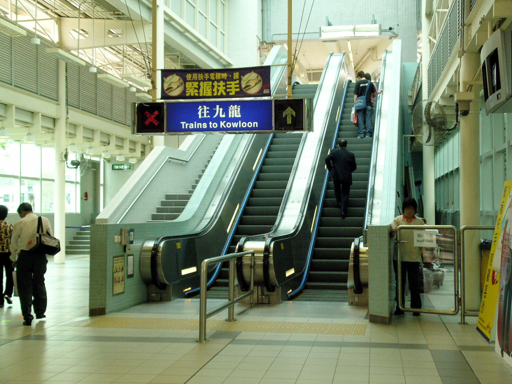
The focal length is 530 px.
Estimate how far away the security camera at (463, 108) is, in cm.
676.6
